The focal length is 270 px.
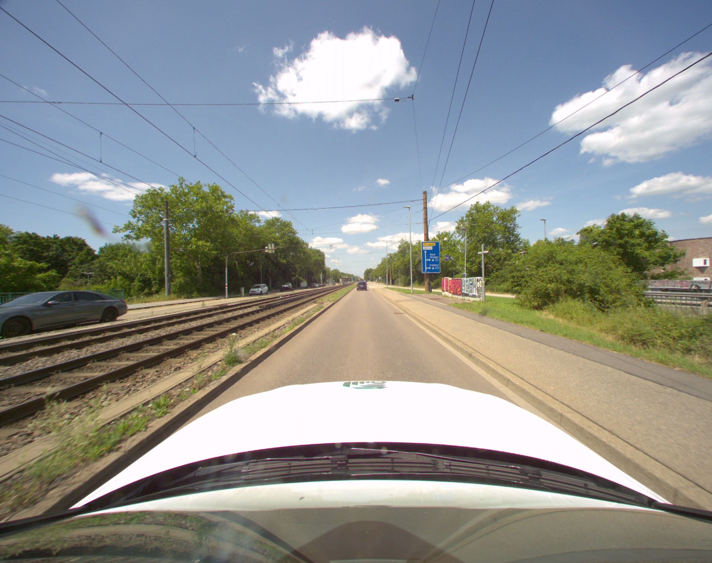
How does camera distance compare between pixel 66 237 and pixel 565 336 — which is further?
pixel 66 237

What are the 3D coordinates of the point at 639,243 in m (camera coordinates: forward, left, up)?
(22.19, -23.16, 3.02)

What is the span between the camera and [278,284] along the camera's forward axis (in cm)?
7034

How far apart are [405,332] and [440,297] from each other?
12.3 meters

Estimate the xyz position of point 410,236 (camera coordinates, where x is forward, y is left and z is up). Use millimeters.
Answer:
(26465, -4950, 4221)

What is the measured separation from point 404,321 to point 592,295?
7.53m

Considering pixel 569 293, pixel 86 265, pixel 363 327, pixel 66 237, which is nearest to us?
pixel 363 327

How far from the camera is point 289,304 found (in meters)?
19.5

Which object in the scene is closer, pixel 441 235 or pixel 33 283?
pixel 33 283

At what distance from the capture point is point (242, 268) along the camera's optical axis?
171 ft

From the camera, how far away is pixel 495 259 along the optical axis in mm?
39416

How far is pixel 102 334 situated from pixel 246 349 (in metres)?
7.26

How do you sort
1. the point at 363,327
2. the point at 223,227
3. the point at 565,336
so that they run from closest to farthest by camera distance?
the point at 565,336
the point at 363,327
the point at 223,227

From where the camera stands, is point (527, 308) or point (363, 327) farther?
point (527, 308)

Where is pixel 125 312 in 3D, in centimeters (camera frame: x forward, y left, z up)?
(1273, 1125, -152)

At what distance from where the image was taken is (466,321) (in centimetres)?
833

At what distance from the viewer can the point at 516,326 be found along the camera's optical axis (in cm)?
708

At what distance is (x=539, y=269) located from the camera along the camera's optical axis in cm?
1121

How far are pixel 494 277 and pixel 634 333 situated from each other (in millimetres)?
37560

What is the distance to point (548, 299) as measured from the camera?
38.2ft

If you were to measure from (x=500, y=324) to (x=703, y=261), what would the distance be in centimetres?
8604

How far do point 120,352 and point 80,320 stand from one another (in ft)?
23.6

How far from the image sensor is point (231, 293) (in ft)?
139
